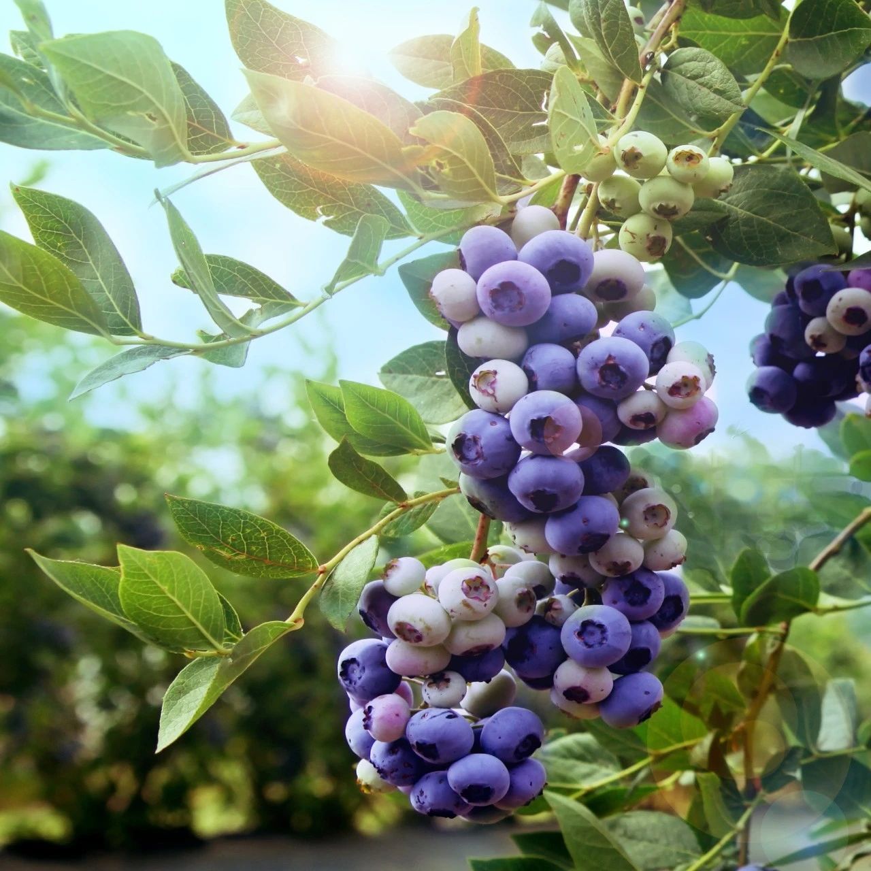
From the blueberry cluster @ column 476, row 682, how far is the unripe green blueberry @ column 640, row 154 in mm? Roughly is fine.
129 mm
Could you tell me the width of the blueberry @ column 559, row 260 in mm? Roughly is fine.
15 mm
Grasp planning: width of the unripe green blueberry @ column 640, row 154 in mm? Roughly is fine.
11 mm
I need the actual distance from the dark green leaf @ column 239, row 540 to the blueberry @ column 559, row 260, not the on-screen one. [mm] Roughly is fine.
100 mm
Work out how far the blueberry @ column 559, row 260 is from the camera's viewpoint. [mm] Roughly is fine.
296 mm
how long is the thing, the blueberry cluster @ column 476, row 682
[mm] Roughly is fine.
86 mm
